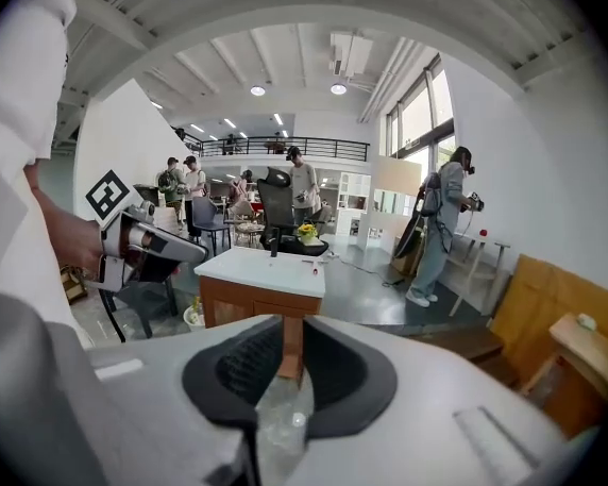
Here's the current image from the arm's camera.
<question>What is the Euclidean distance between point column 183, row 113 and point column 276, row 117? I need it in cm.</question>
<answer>Roughly 436.9 centimetres.</answer>
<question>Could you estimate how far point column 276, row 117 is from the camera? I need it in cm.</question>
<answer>It's roughly 600.8 centimetres from the lens.</answer>
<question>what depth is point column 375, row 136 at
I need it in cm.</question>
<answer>Close to 524.6 centimetres.</answer>
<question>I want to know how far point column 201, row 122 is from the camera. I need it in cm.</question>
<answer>Somewhere near 532.7 centimetres.</answer>
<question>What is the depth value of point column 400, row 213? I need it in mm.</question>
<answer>It's about 3121 millimetres away.</answer>
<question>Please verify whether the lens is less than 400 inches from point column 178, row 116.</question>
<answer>yes</answer>
